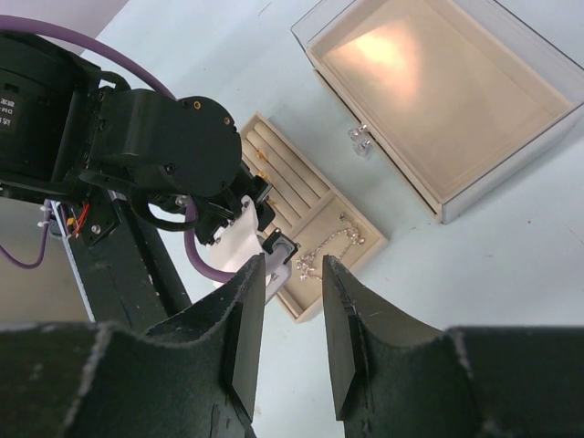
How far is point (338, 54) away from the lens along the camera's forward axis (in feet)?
1.295

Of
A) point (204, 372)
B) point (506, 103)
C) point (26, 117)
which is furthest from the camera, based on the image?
point (506, 103)

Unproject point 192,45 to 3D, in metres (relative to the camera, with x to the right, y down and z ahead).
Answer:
(-0.161, -0.274, 0.551)

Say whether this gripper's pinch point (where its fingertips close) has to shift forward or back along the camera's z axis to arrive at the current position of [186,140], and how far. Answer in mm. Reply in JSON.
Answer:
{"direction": "forward", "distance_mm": 45}

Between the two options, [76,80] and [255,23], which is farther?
[255,23]

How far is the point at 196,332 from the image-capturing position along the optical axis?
72mm

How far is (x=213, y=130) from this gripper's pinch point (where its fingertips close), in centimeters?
10.0

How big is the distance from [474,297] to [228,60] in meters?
0.446

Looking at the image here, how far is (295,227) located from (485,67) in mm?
250

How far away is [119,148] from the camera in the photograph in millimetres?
185

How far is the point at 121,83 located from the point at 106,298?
410mm

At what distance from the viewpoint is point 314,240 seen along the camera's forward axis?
41.5 cm

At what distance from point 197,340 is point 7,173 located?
7.74 inches

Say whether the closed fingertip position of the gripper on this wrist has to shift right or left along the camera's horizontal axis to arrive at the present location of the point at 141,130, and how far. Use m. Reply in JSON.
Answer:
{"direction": "left", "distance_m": 0.077}

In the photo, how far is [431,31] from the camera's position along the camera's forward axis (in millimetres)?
363

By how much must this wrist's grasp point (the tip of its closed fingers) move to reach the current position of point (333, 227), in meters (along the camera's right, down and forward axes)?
(0.044, -0.009, 0.260)

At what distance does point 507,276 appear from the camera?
0.338 metres

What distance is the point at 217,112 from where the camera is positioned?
20.6 centimetres

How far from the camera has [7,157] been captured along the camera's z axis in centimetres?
18.7

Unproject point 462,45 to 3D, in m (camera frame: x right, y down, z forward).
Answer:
(0.164, -0.174, 0.348)

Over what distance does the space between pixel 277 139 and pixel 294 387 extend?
293 mm

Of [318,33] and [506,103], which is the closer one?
[506,103]

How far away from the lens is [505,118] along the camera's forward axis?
32.4cm

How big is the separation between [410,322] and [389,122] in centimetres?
31.7

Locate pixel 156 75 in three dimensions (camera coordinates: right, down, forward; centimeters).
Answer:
(-22.5, -23.5, 57.1)

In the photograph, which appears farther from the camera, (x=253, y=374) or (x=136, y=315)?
(x=136, y=315)

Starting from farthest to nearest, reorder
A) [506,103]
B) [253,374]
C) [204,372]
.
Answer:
1. [506,103]
2. [253,374]
3. [204,372]
